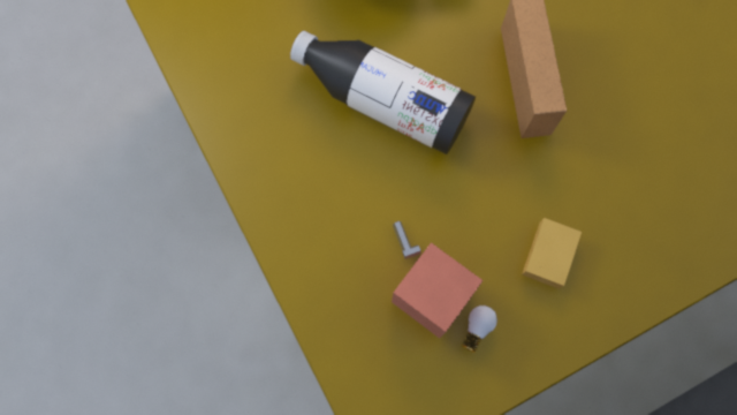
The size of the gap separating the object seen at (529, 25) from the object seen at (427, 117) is 44 mm.
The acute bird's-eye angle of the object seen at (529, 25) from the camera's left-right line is 83°.
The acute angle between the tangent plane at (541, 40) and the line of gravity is 90°.
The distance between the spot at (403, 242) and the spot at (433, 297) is 78 mm.
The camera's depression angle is 74°.
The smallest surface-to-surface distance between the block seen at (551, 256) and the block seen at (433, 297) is 47 mm.
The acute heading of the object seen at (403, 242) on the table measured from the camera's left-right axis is 70°.
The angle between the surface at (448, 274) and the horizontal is 0°.
